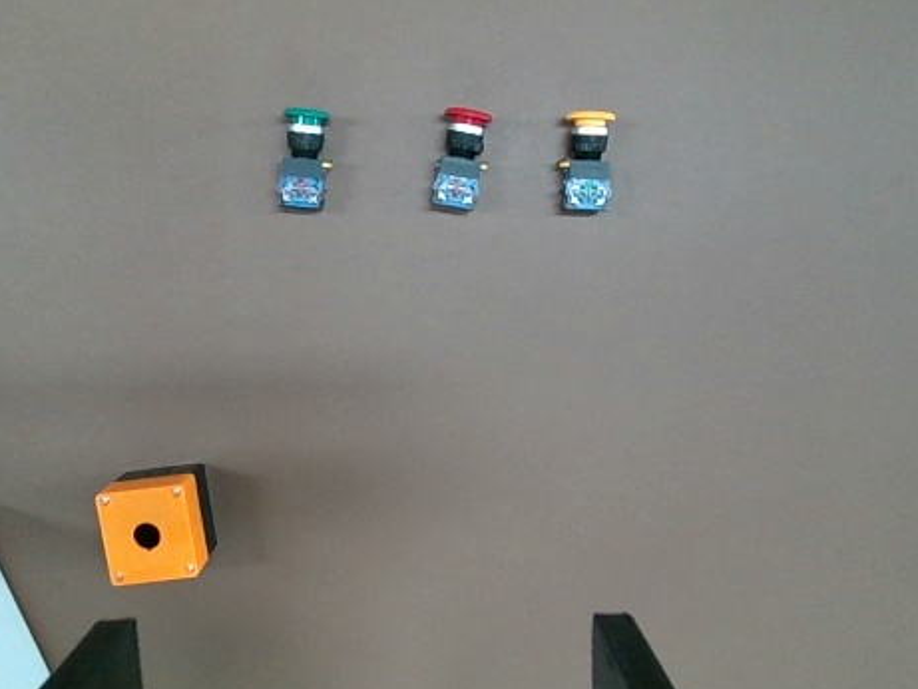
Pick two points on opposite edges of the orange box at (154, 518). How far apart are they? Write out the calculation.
Physical size ≈ 8.9 cm
Edge pixels: (147, 471), (165, 579)
Size in the image = sqrt((165 - 147)^2 + (579 - 471)^2) = 109 px
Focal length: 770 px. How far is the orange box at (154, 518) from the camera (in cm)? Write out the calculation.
Depth = focal length * physical size / size in the image = 770 * 8.9 / 109 = 62.9 cm
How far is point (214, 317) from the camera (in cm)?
65.0
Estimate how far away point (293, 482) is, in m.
0.669
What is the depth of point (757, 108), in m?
0.626
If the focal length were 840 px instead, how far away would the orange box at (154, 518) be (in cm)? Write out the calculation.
Depth = focal length * physical size / size in the image = 840 * 8.9 / 109 = 68.6 cm
